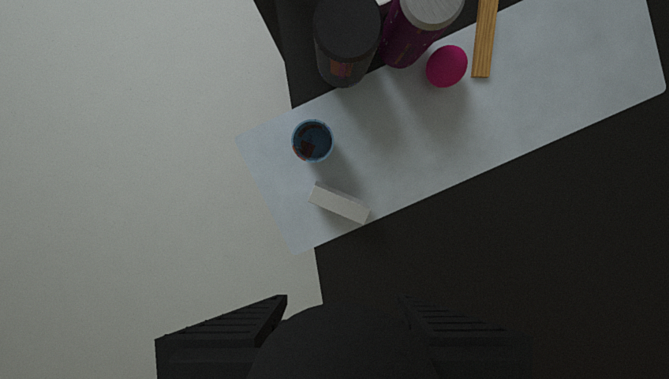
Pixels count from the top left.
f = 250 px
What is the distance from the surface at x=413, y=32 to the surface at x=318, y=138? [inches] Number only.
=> 7.0
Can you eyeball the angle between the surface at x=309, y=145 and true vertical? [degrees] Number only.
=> 90
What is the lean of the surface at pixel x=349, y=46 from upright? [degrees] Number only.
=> 90
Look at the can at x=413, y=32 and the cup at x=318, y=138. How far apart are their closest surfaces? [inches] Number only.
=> 5.0
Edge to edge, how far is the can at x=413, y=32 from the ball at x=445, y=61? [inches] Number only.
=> 0.4
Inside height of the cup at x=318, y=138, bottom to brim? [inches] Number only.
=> 2.5
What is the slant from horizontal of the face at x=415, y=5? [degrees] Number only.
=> 0
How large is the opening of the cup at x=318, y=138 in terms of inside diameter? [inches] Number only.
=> 1.9
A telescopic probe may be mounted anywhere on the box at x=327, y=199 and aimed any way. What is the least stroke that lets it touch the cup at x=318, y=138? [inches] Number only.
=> 1.2
